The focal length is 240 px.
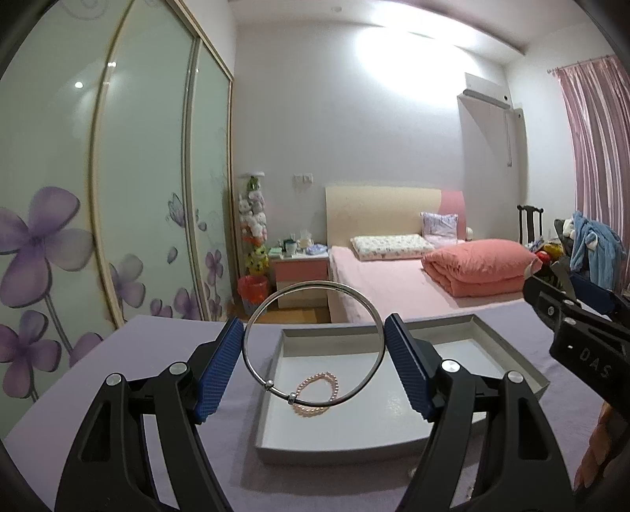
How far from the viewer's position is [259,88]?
1.91 m

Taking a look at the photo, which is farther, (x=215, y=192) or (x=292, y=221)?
(x=292, y=221)

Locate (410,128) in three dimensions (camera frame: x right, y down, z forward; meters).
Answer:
(0.949, -1.256, 2.022)

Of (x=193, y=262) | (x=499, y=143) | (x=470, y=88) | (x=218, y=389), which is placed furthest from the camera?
(x=499, y=143)

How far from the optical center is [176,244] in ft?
3.99

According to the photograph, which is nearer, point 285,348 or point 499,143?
point 285,348

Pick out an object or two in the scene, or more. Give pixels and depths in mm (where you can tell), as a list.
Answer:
- grey tray (335, 449): 146 mm
- pink bed (394, 276): 1472 mm
- pink pearl bracelet (333, 384)
- purple cloth-covered table (85, 381)
- thin silver bangle (256, 368)
- nightstand (301, 272): 1962 mm

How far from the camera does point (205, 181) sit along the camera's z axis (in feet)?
5.11

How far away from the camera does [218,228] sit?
1.83m

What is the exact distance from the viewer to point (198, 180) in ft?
4.74

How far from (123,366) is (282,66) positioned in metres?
2.60

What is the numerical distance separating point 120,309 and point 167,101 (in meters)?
1.08

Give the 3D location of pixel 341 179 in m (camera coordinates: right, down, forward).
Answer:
(0.251, -0.698, 2.139)

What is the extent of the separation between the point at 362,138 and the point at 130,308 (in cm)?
219.4

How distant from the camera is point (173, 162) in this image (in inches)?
44.71

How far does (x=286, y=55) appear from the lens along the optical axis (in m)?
1.83

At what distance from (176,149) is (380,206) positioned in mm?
1723

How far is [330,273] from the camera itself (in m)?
1.84
